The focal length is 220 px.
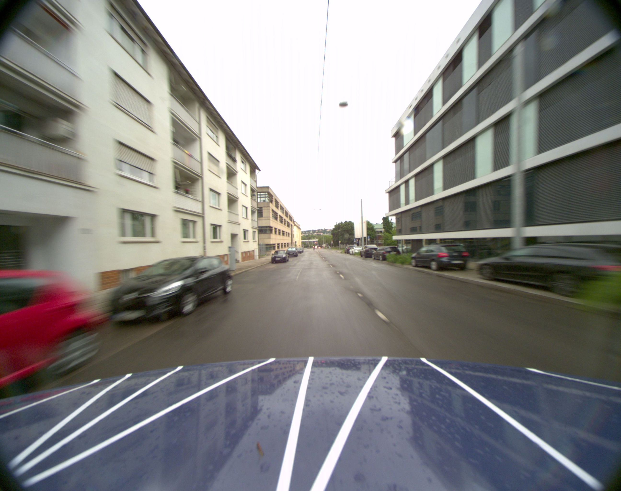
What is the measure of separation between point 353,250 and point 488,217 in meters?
23.1

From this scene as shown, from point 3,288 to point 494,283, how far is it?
12.3 m

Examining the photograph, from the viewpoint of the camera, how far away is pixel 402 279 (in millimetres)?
10143

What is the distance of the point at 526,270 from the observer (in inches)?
278

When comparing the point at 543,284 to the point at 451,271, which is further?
the point at 451,271

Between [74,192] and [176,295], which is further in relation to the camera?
[74,192]

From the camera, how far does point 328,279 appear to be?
10.9 metres

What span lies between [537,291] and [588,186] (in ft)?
21.1

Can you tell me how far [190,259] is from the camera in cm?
1387

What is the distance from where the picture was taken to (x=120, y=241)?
9.02 m

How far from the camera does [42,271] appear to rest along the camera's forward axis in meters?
7.12

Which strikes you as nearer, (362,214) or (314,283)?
(314,283)

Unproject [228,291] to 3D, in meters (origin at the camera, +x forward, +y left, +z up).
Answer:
(7.97, 3.04, -1.58)

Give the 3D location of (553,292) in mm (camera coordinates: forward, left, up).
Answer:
(6771, -7519, -1381)

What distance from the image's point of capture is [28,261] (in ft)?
22.6

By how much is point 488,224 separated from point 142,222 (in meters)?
20.4

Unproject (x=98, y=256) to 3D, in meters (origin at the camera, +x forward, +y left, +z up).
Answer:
(7.99, 7.81, -0.32)

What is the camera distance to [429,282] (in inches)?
364

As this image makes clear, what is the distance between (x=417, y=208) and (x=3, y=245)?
28140mm

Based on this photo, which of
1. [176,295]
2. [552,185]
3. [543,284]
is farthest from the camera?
[552,185]

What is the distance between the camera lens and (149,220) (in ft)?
36.2

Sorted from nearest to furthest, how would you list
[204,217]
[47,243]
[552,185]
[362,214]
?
[47,243]
[552,185]
[204,217]
[362,214]

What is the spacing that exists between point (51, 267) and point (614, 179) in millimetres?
20537
